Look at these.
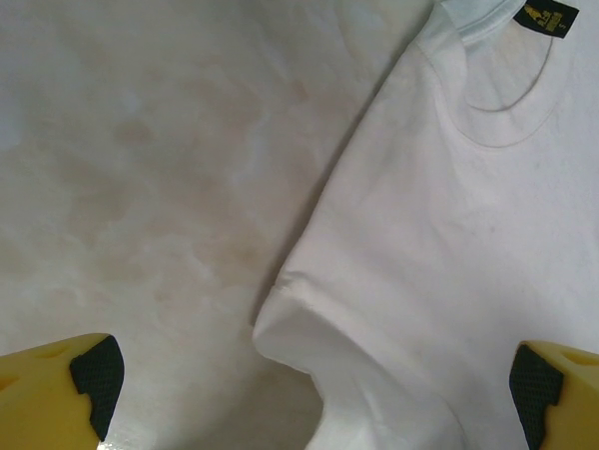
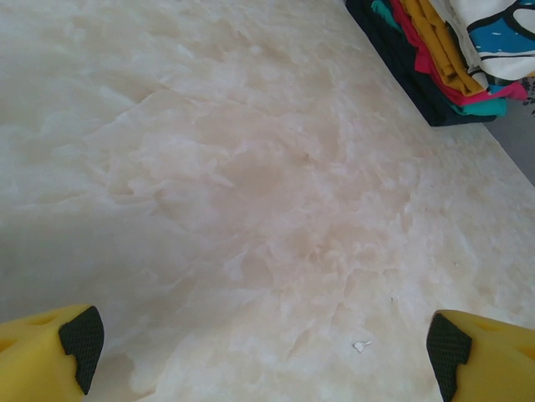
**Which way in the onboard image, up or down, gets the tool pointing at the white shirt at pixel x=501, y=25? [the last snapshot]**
Should be up.

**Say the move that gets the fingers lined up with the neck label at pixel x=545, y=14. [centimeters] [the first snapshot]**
16.0 centimetres to the right and 7.8 centimetres up, then it's aligned.

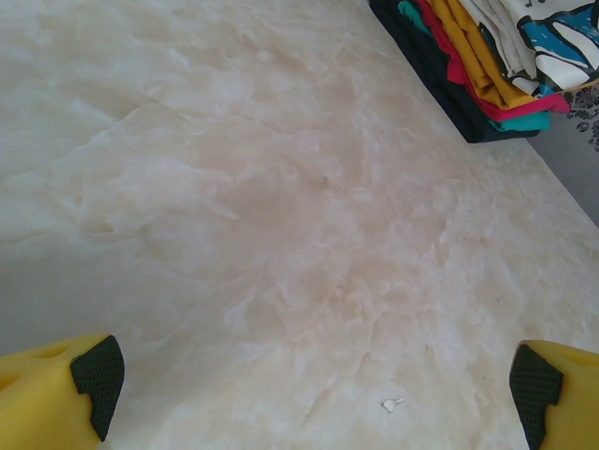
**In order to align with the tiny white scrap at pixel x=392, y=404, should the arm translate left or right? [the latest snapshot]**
Confirmed: right.

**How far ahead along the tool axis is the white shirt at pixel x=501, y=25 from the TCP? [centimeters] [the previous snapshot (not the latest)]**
33.5 centimetres forward.

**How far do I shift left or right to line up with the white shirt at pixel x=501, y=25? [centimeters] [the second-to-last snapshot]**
25.7 centimetres to the right, approximately.

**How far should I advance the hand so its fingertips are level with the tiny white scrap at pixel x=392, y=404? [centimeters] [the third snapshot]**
It's 8.6 centimetres.

